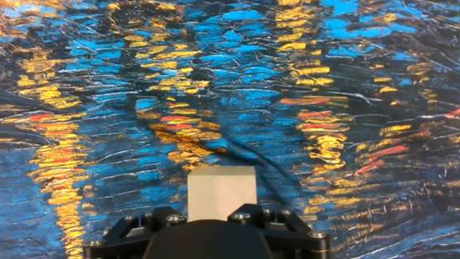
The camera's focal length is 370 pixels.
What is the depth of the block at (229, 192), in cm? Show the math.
Actual size: about 5.8 cm
Endpoints: (188, 194), (255, 192)
Size in pixels = sqrt((255 - 188)^2 + (194 - 192)^2) = 67 px
Depth = focal length * actual size / size in pixels = 370 * 5.8 / 67 = 32.0 cm
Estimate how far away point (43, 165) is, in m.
0.40
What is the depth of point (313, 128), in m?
0.37
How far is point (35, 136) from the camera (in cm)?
40.0
